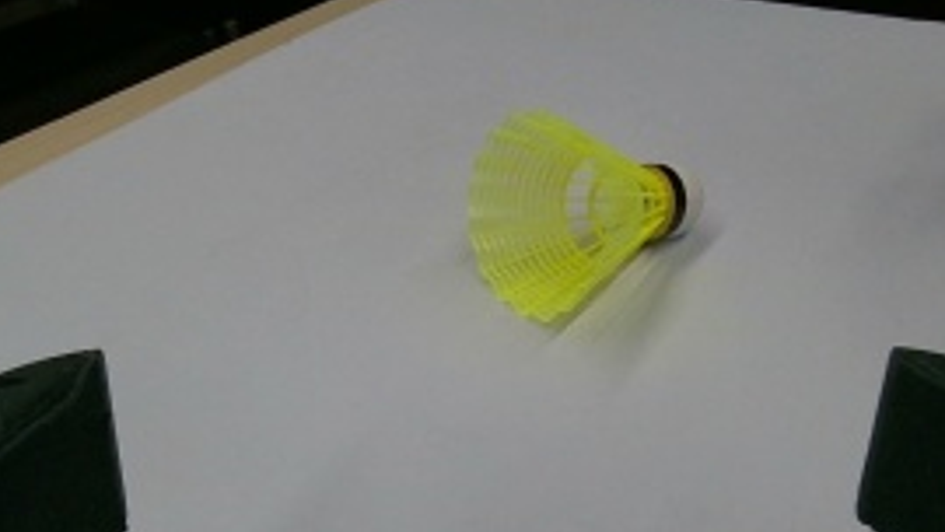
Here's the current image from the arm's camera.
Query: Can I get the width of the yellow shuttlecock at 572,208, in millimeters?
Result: Looks like 62 millimeters.
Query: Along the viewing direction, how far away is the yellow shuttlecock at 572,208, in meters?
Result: Roughly 0.278 meters from the viewpoint.
